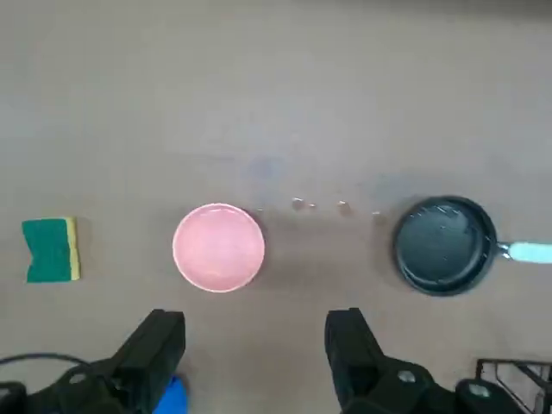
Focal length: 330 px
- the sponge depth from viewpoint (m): 0.533
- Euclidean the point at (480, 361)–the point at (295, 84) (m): 0.567
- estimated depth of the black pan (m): 0.551
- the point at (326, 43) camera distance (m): 0.514
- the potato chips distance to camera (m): No potato chips in this image.
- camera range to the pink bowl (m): 0.532
